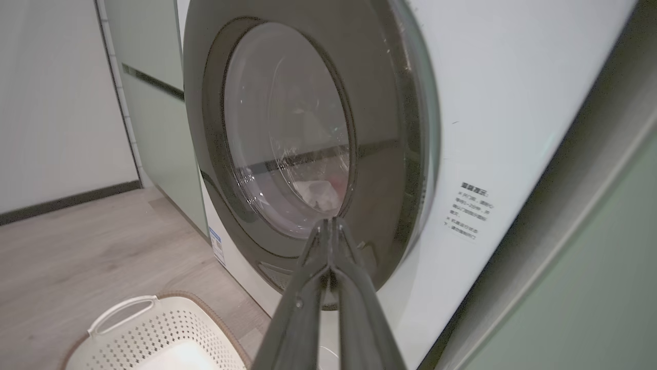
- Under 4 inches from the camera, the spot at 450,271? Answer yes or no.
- No
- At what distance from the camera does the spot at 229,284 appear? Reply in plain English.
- Roughly 28.8 inches.
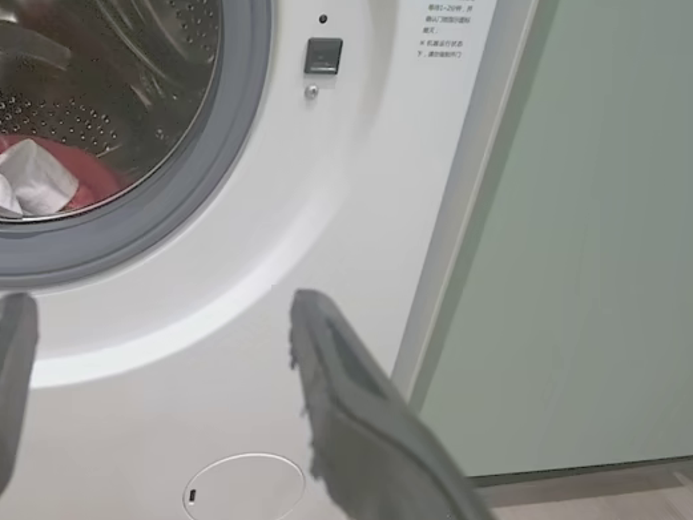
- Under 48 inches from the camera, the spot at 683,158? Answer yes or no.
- Yes
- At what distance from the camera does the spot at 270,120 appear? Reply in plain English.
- Roughly 16.6 inches.
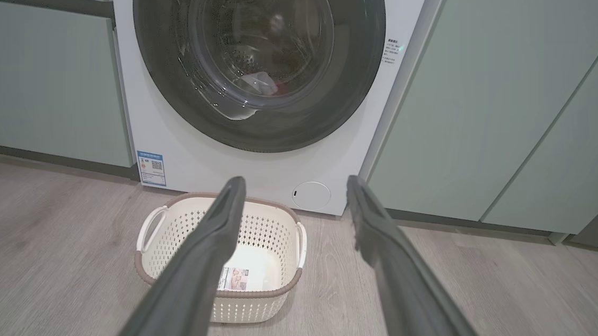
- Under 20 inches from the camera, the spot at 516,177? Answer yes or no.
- No
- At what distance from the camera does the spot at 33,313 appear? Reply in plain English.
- Roughly 19.1 inches.
